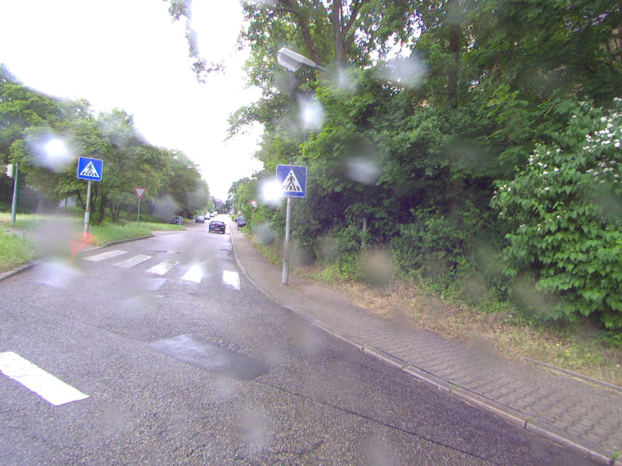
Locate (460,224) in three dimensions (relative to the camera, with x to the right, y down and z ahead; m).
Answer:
(3.59, -0.19, 9.41)

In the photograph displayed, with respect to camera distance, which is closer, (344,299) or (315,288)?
(344,299)

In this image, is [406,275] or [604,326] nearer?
[604,326]

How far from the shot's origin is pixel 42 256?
10433 mm

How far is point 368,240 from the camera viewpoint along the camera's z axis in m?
10.7

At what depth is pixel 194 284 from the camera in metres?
9.89

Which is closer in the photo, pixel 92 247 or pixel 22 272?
pixel 22 272

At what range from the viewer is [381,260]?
1083 centimetres

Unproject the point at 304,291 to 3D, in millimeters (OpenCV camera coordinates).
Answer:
(-147, 1427, 10192)

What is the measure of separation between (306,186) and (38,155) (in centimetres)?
1447

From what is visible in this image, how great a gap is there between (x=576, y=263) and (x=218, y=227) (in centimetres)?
4185

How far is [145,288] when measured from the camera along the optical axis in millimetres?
8566

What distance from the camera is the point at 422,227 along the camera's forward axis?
9.32 meters

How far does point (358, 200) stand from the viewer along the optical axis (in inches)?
431

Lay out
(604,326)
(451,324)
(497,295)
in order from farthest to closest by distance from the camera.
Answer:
(497,295)
(451,324)
(604,326)

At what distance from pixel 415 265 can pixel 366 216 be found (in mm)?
1935

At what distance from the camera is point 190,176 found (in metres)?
67.4

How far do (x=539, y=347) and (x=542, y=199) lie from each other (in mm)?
2172

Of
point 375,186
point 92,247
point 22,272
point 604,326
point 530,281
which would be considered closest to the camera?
point 604,326

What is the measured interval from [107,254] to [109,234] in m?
4.91

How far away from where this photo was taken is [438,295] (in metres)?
8.48

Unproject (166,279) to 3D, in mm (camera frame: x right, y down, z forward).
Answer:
(-3636, 1128, 10315)

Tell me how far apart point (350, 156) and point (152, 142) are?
51.9ft
